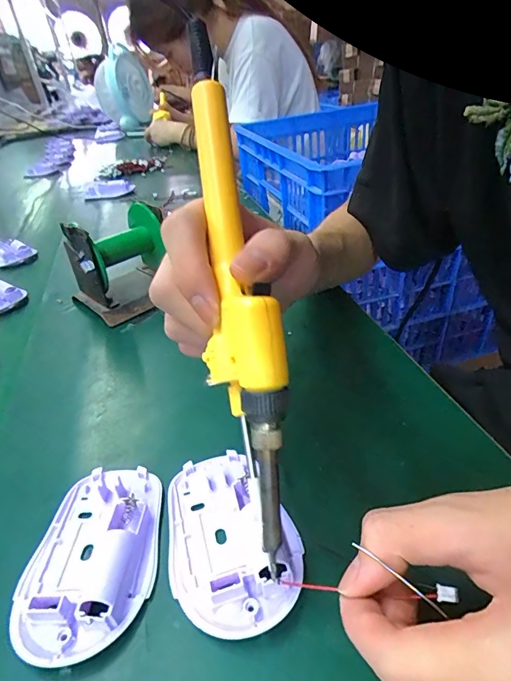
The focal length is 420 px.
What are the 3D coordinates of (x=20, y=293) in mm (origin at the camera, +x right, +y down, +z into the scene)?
(-257, -51, 454)

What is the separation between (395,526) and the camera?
0.523 ft

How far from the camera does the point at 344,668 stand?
0.540ft

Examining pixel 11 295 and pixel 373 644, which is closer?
pixel 373 644

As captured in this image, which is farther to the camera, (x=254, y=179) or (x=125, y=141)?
(x=125, y=141)

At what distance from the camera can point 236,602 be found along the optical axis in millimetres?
181

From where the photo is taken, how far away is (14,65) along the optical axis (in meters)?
2.152

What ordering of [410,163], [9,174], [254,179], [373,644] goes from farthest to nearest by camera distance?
[9,174], [254,179], [410,163], [373,644]

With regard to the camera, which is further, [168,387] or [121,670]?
[168,387]

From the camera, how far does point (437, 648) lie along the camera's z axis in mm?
120

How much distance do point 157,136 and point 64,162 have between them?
242mm

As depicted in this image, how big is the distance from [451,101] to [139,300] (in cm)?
30.2

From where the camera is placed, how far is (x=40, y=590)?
0.194m

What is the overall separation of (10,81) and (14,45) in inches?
8.24

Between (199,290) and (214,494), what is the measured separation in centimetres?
12.1

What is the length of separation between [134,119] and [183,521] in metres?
1.391

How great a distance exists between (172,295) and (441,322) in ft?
2.098

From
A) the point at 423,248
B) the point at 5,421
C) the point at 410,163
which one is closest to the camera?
the point at 5,421

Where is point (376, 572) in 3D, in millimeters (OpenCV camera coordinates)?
(46, 89, 159)

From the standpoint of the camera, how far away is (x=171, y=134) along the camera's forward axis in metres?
1.001

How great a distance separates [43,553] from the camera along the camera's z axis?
0.209m

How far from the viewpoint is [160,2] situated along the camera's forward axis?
2.903 feet

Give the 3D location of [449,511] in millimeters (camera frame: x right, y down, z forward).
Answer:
(74, 65, 158)
